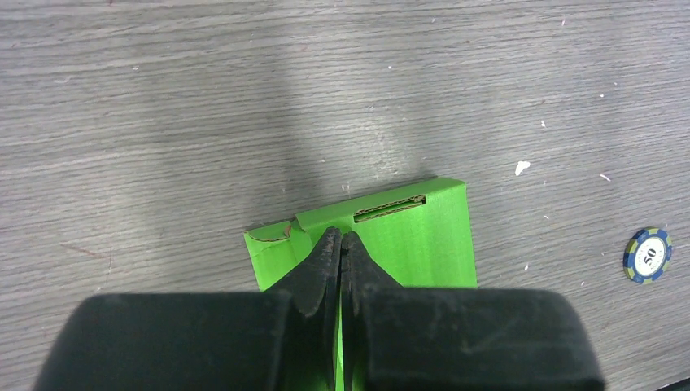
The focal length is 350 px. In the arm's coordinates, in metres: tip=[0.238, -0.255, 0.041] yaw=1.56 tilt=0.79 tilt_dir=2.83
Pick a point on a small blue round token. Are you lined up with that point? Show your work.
Small blue round token: at (650, 244)
Spot straight below the gripper: (323, 226)
Error right in the picture: about 0.226 m
Error up in the picture: about -0.026 m
Picture right, in the arm's axes = (cos(yaw), sin(yaw)) = (cos(1.56), sin(1.56)) = (0.011, 1.000)
Picture up, in the arm's axes = (-sin(yaw), cos(yaw)) = (-1.000, 0.011)
Move = error right * picture right + error up * picture up = 0.226 * (0.011, 1.000) + (-0.026) * (-1.000, 0.011) = (0.028, 0.226) m
New position = tip + move = (0.238, -0.255) + (0.028, 0.226) = (0.266, -0.029) m
Distance to move = sqrt(0.028^2 + 0.226^2) = 0.228 m
Lined up (within 0.02 m)? 0.228 >= 0.02, so no
